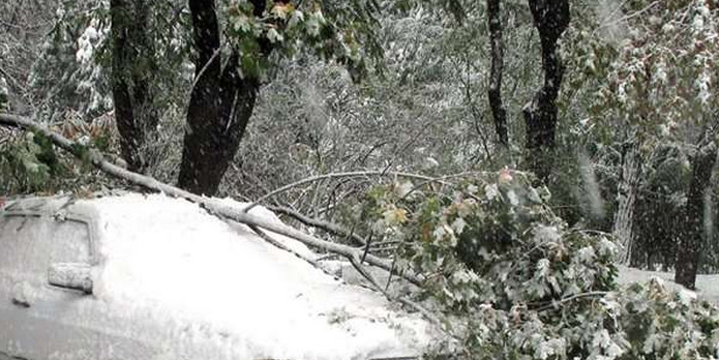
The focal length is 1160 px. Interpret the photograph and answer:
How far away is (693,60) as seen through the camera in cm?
1429

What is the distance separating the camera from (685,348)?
20.3 feet

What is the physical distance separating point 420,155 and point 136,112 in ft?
37.0

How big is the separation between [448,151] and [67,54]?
13.2 meters

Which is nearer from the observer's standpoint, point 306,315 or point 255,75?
point 306,315

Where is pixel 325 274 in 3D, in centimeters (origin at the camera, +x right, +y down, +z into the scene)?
(-21, 59, 726)

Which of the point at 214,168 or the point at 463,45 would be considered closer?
the point at 214,168

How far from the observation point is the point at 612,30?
15812 mm

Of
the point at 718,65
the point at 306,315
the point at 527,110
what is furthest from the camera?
the point at 527,110

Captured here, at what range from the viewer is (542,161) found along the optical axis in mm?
16947

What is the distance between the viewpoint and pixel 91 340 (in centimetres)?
667

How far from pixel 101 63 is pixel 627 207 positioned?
14995 mm

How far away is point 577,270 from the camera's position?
6.54m

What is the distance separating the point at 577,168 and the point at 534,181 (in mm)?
15376

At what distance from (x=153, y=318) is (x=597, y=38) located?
1054cm

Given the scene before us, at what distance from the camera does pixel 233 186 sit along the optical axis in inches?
793

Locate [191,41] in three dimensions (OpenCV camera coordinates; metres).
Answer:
(-1.90, -1.56, 13.06)

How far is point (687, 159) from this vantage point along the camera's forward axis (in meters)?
24.5

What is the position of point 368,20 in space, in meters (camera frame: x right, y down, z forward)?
(0.10, -1.74, 12.67)

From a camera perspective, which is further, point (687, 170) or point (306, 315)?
point (687, 170)

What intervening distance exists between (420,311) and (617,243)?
1.22m

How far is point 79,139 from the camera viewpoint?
27.8ft

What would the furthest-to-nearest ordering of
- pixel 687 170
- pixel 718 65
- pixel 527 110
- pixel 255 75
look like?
1. pixel 687 170
2. pixel 527 110
3. pixel 718 65
4. pixel 255 75
